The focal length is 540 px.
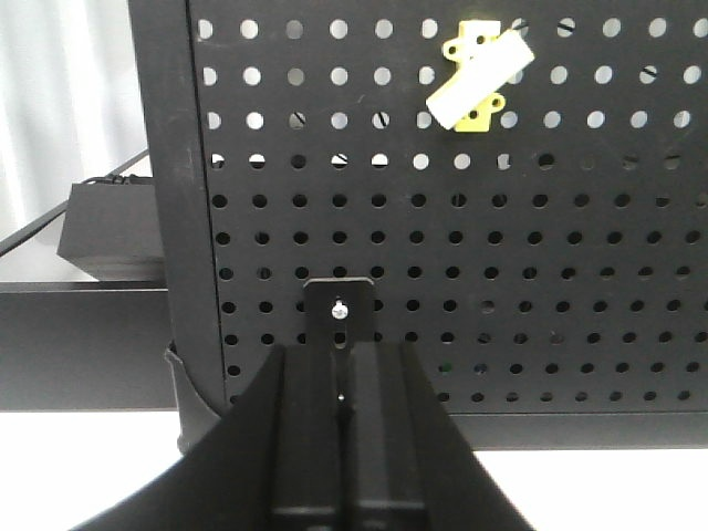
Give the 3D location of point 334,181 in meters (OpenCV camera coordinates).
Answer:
(-0.003, -0.023, 0.212)

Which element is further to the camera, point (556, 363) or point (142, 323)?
point (142, 323)

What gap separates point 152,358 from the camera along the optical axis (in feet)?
0.904

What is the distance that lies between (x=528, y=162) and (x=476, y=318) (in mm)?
69

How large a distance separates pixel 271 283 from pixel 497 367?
0.349 ft

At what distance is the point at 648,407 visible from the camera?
0.822ft

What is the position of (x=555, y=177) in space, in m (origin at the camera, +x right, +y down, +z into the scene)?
(0.082, -0.024, 0.210)

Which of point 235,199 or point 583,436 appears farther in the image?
point 583,436

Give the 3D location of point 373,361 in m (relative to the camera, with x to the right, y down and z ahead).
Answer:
(0.006, 0.022, 0.099)

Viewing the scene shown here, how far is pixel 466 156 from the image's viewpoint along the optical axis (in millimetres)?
210

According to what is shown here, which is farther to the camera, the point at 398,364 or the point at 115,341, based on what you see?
the point at 115,341

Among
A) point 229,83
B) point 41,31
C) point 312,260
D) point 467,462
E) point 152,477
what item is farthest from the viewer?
point 41,31

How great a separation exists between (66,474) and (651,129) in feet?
0.956

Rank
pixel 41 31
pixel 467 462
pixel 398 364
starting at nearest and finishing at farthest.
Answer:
pixel 467 462 → pixel 398 364 → pixel 41 31

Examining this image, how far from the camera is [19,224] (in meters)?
0.948

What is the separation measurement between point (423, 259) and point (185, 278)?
0.324ft

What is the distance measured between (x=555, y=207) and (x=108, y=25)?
859 millimetres

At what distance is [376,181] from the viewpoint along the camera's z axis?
212mm

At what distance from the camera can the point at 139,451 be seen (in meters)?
0.267

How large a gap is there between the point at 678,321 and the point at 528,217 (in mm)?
84

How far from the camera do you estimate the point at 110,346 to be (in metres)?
0.272

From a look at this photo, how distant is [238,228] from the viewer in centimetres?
21.9

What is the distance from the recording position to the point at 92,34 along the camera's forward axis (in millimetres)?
856
